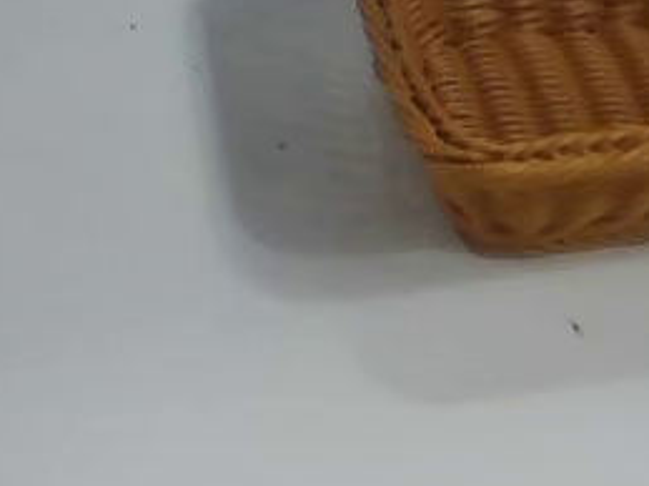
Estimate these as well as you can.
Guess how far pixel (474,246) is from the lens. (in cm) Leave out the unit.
46.0
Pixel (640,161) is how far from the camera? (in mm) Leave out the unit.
388
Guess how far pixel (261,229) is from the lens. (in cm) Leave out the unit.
47.4
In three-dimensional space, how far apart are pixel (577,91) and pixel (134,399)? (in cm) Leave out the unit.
21.3
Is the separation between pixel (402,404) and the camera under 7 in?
No
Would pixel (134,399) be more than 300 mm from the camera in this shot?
Yes
